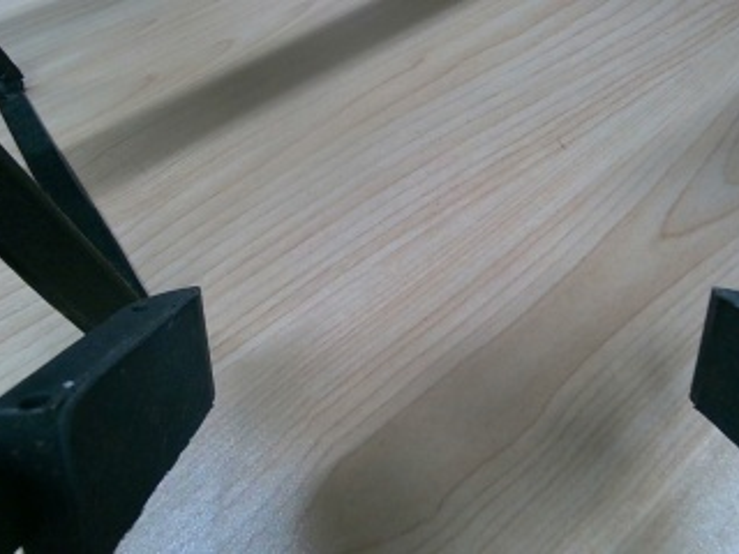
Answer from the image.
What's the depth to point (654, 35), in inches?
approximately 7.7 inches

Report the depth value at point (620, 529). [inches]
approximately 3.8 inches

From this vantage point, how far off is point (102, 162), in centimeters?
approximately 20.6 centimeters

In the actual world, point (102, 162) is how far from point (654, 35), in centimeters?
approximately 22.9 centimeters

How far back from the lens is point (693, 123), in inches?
approximately 6.3 inches

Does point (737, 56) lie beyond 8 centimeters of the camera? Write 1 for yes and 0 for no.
1

